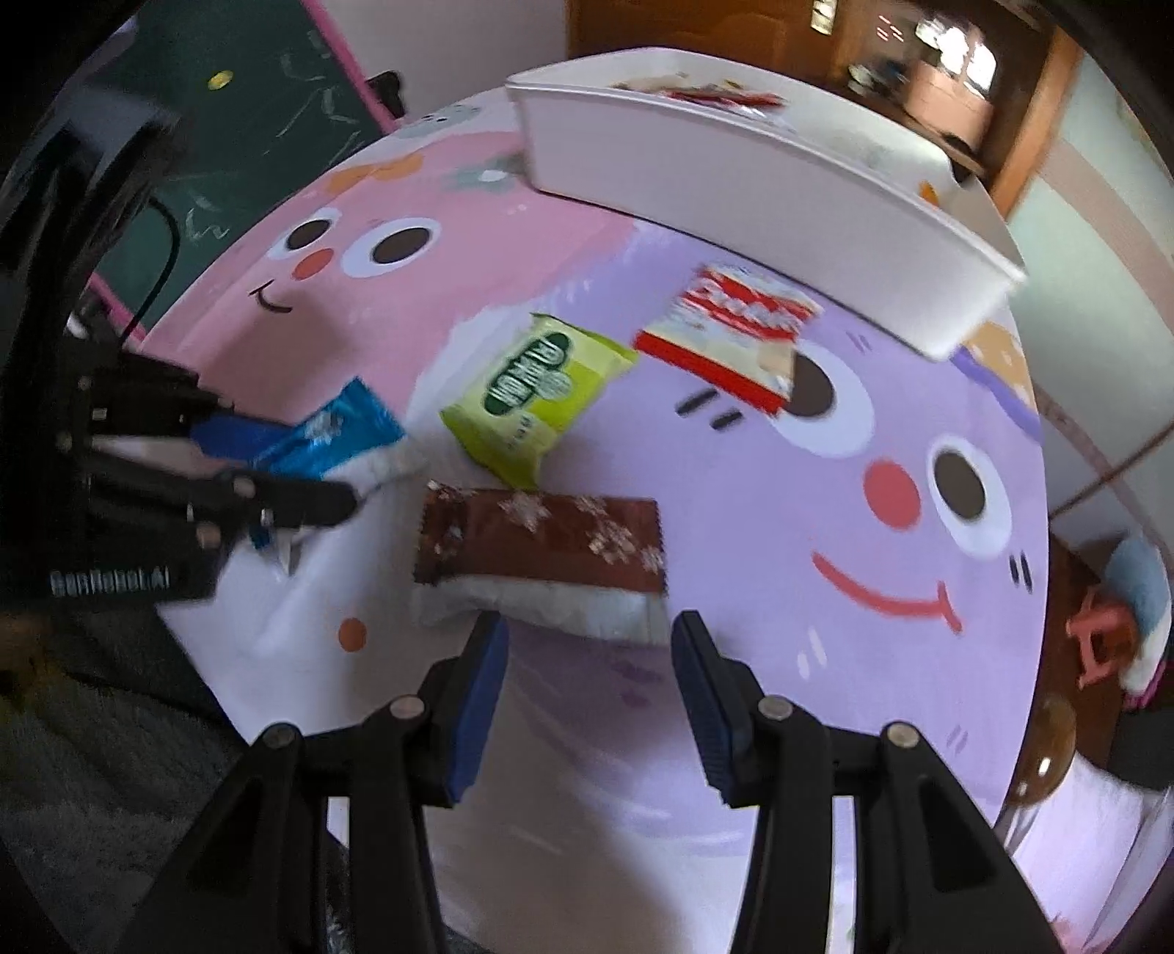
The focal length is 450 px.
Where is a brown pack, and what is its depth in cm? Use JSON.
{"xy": [543, 543], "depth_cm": 14.0}
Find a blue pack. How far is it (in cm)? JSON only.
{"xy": [334, 434], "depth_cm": 14.3}
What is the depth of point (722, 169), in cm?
17.5
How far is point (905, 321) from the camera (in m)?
0.186
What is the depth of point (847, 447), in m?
0.172
